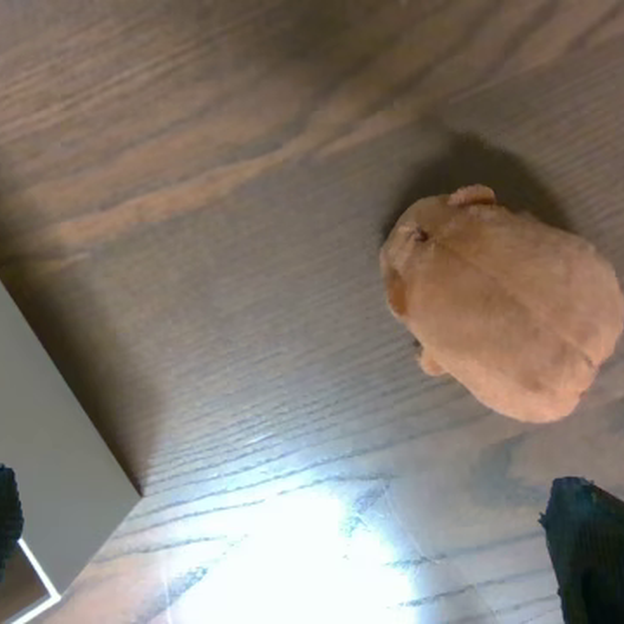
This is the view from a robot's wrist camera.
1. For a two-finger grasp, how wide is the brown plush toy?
about 105 millimetres
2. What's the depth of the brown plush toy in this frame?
about 225 millimetres
